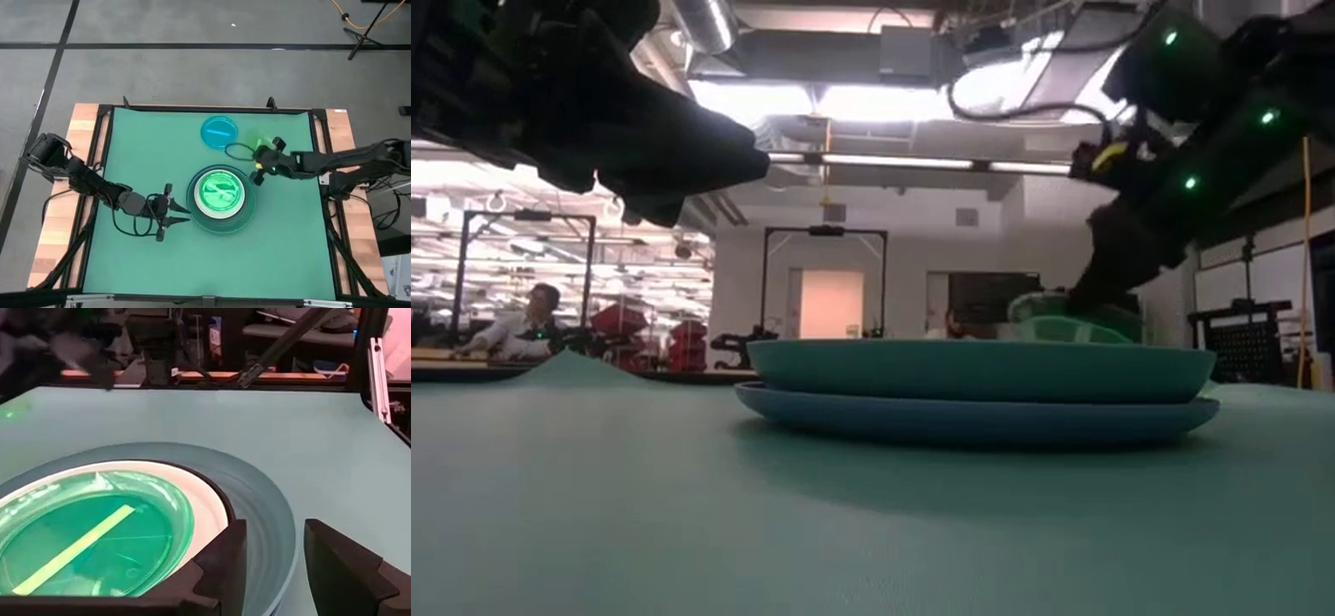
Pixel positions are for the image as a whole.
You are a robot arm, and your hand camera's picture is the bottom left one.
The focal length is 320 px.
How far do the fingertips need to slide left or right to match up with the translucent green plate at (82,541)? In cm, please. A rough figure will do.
Left 13 cm
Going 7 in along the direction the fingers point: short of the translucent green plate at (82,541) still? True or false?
False
